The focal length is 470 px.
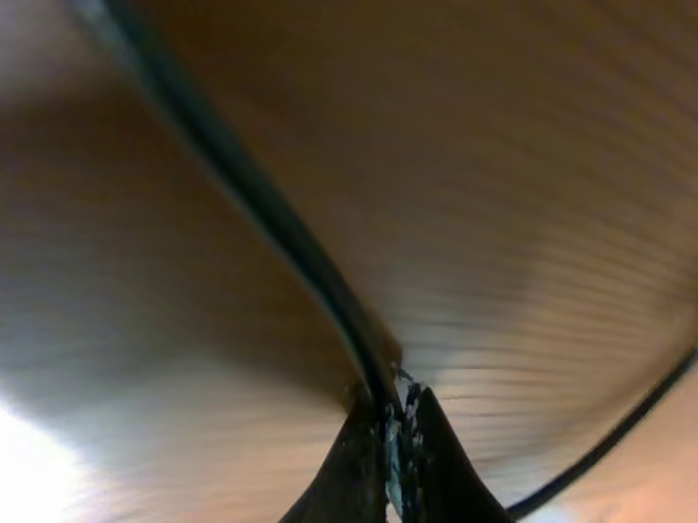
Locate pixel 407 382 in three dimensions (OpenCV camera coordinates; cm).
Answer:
(1.2, 2.5, 9.6)

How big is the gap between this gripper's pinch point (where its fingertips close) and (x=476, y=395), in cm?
3.1

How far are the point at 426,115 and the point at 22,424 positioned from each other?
0.232 feet

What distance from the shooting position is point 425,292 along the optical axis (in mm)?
85

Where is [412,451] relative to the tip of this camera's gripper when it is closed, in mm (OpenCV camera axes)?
(3, -6, -24)

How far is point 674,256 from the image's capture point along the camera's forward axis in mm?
113

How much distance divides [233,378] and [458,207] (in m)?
0.046

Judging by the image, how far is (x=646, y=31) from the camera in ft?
0.226

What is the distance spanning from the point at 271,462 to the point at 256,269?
49 mm

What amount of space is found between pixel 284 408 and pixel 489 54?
0.069m

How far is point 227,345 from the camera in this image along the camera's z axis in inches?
2.95

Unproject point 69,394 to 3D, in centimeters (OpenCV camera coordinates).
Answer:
(-3.8, 1.8, 6.8)

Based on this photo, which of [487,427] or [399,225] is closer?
[399,225]

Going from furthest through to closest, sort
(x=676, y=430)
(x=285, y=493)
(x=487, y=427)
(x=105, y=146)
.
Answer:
1. (x=676, y=430)
2. (x=487, y=427)
3. (x=285, y=493)
4. (x=105, y=146)

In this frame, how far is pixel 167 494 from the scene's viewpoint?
0.090 metres

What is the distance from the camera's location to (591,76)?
7.0cm

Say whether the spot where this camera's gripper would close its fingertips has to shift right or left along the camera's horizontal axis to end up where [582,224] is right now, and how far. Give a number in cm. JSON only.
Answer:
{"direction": "right", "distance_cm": 4.0}

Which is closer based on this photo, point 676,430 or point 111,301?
point 111,301

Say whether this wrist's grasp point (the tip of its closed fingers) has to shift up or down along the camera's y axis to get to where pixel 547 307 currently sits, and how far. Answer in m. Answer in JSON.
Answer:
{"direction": "up", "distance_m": 0.024}

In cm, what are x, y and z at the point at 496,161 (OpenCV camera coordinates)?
(2.3, -1.6, 7.3)

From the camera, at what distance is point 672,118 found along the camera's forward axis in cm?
8.3

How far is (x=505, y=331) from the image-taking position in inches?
4.03

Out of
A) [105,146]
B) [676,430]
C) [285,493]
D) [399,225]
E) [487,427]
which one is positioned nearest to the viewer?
[105,146]

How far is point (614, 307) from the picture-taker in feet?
0.380

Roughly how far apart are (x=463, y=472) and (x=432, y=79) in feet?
0.176

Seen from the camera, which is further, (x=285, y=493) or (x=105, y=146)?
(x=285, y=493)
